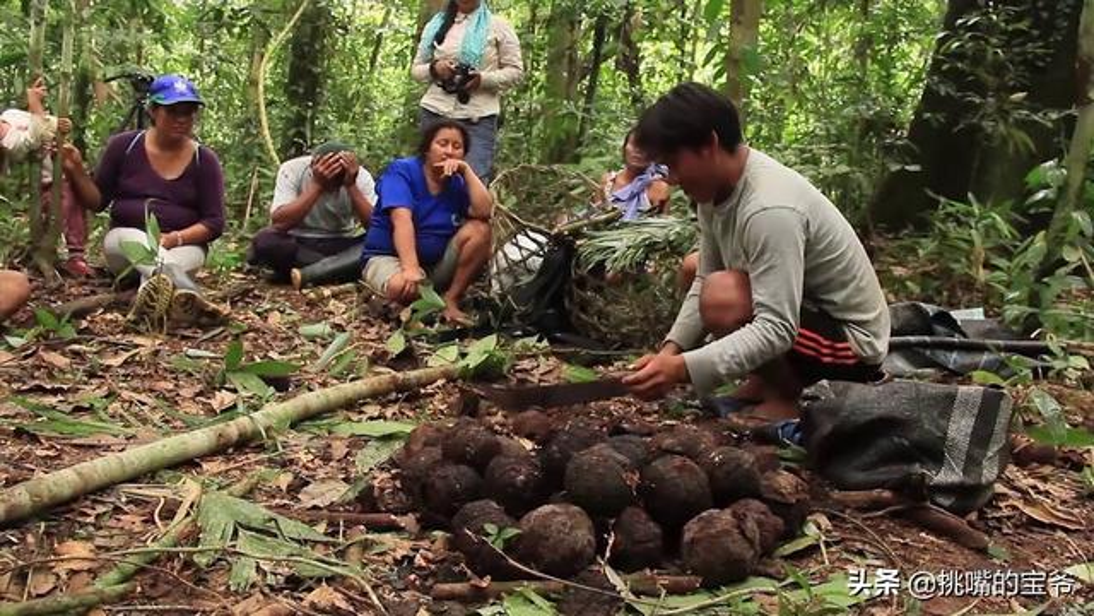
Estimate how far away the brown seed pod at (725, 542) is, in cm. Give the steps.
Endpoints: (680, 547), (759, 547)
Real size ≈ 19.1 cm
Size in the image = 759 - 680 = 79 px
Focal length ≈ 1080 px
Depth = focal length × real size / size in the image = 1080 × 19.1 / 79 = 261.1 cm
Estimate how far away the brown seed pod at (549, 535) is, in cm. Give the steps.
Endpoints: (511, 545), (596, 545)
Real size ≈ 20.2 cm
Size in the image = 596 - 511 = 85 px
Depth = focal length × real size / size in the image = 1080 × 20.2 / 85 = 256.7 cm
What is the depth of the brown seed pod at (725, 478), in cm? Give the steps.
Endpoints: (722, 446), (743, 498)
Real size ≈ 14.8 cm
Size in the image = √((743 - 722)² + (498 - 446)²) = 56 px
Depth = focal length × real size / size in the image = 1080 × 14.8 / 56 = 285.4 cm
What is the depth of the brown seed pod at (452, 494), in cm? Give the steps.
Endpoints: (422, 490), (482, 490)
Real size ≈ 15.7 cm
Size in the image = 482 - 422 = 60 px
Depth = focal length × real size / size in the image = 1080 × 15.7 / 60 = 282.6 cm
